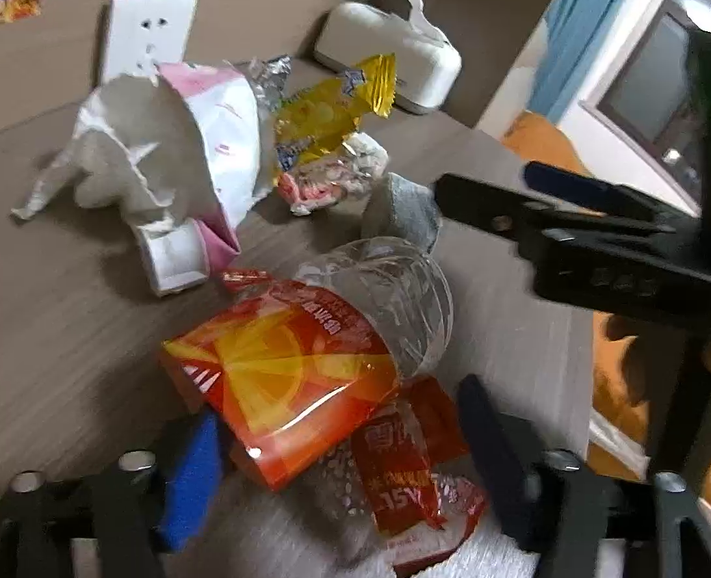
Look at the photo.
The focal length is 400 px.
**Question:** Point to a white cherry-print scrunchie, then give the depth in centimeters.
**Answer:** I can't find the white cherry-print scrunchie in this picture.

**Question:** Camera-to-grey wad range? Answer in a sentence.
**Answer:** The grey wad has a depth from the camera of 21.0 centimeters.

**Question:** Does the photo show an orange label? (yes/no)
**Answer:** Yes.

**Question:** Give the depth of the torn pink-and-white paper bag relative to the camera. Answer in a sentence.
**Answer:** The distance between the lens and the torn pink-and-white paper bag is 16.0 centimeters.

